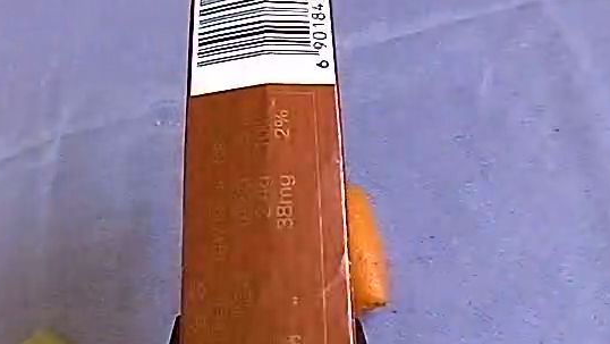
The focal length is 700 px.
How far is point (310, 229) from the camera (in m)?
0.097
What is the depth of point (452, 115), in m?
0.279
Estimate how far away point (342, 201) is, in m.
0.098
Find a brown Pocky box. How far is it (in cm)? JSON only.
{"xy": [265, 231], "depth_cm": 9.8}
